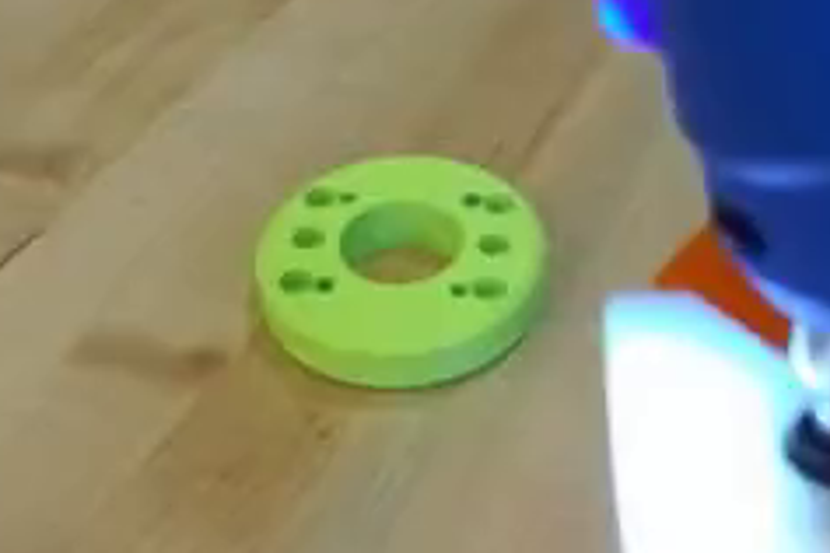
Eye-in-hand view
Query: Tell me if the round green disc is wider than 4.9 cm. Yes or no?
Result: yes
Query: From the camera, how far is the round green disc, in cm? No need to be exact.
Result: 36 cm
